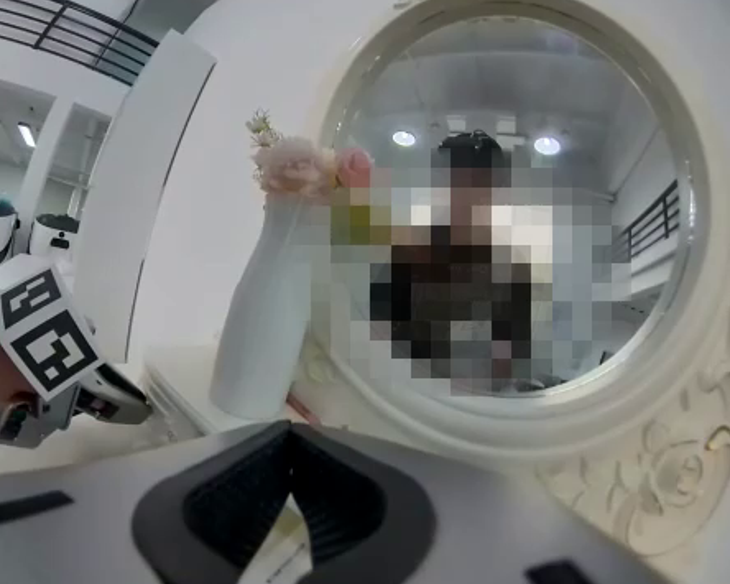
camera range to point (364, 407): 248 mm.
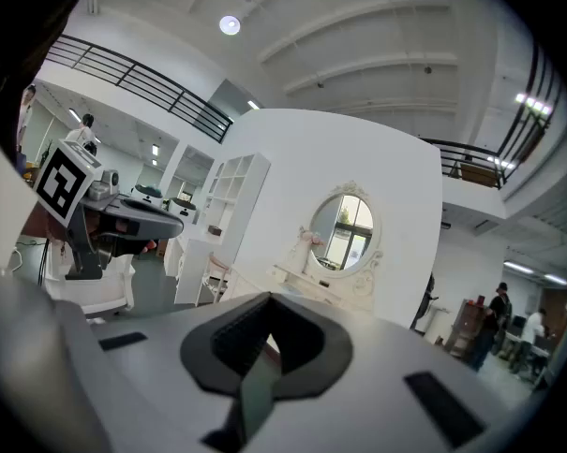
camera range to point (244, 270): 886 mm.
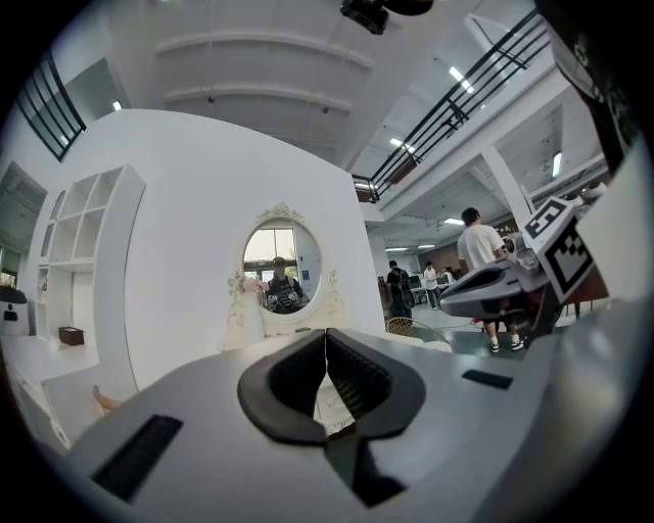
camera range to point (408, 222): 4083 mm.
